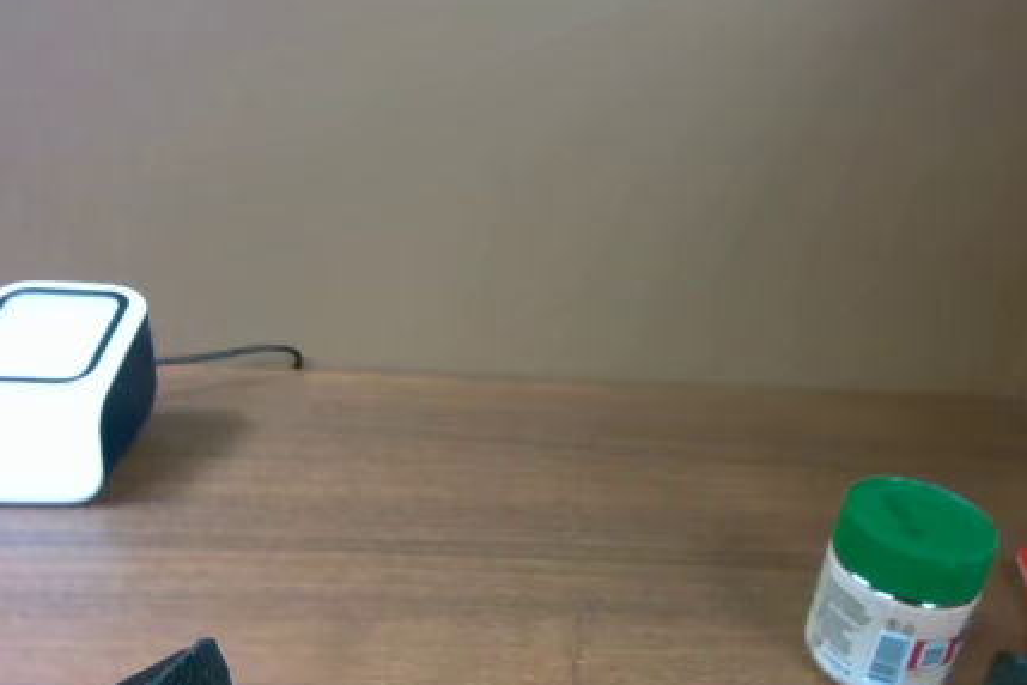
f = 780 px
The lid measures 0.065 metres across.
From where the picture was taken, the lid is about 0.331 metres away.
